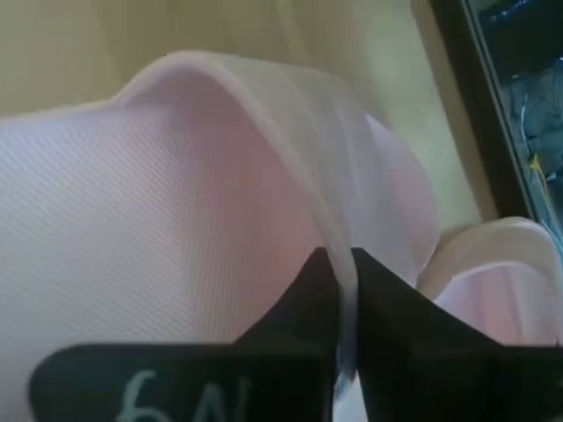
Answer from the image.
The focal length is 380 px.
Operator: Taking depth into account, what's the distance between the spot at [330, 263] and the spot at [192, 402] in cm?
Robot: 6.0 cm
Operator: Measure the straight-line distance from the spot at [39, 335] to the spot at [56, 285]. (Unit: cm)
Robot: 1.4 cm
Operator: For the log: distance between the spot at [140, 89] and the spot at [235, 113] in cm?
Robot: 3.2 cm
Operator: What's the distance to the spot at [235, 113] from the camera position in cm?
Robot: 13.5 cm
Operator: Could you estimate how far the spot at [39, 335] is from the camera in cm?
Robot: 10.8 cm
Operator: How far is the spot at [192, 402] from me, looking through this camera in cm?
Robot: 3.7 cm
Operator: the depth at the spot at [330, 263] in cm?
Robot: 9.4 cm
Operator: Please determine whether the spot at [56, 285] is closer to the camera than the spot at [542, 175].
Robot: yes
